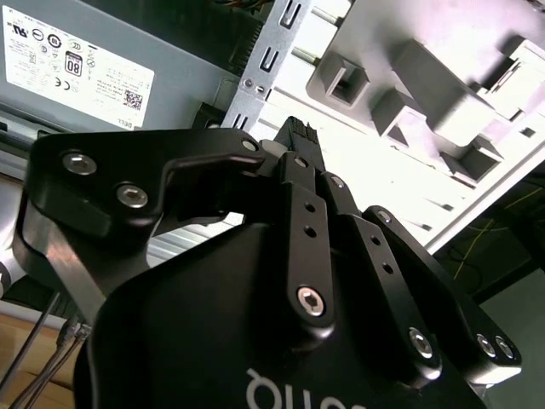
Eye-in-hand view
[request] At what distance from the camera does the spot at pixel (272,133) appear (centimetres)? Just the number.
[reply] 38
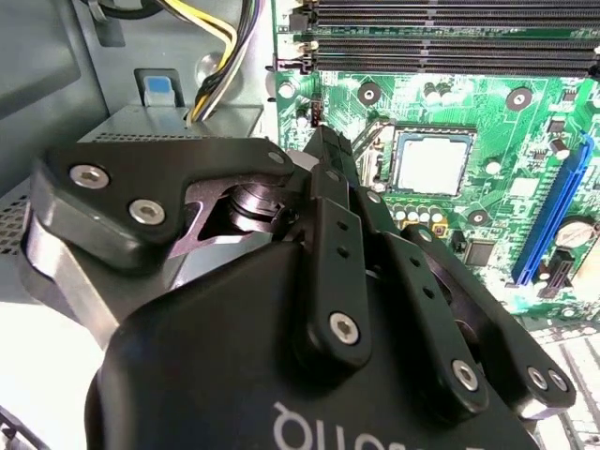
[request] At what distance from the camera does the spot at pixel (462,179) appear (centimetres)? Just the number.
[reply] 21
